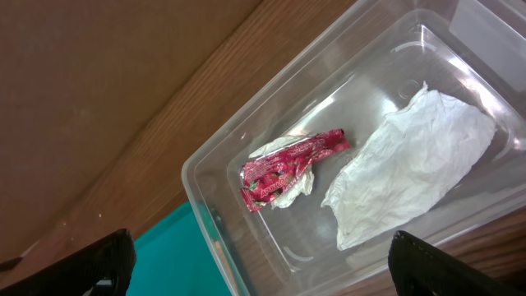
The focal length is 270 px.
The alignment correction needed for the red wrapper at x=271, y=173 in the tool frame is 1.2 centimeters right and 8.7 centimeters down.
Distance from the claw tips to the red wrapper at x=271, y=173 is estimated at 22.0 centimeters.
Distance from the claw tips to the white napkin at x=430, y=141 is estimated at 24.1 centimeters.
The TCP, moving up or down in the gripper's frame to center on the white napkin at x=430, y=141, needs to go 3.2 centimeters down.
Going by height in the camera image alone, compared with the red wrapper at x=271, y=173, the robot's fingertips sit lower.
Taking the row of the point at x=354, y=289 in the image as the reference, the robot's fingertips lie above it.
